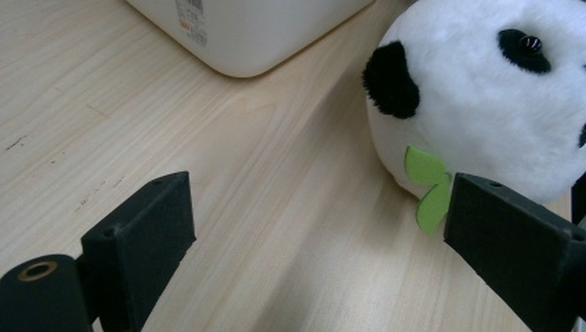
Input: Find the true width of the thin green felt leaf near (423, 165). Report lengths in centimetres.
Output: roughly 1.9 centimeters
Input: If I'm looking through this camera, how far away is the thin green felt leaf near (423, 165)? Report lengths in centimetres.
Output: The depth is 15.2 centimeters.
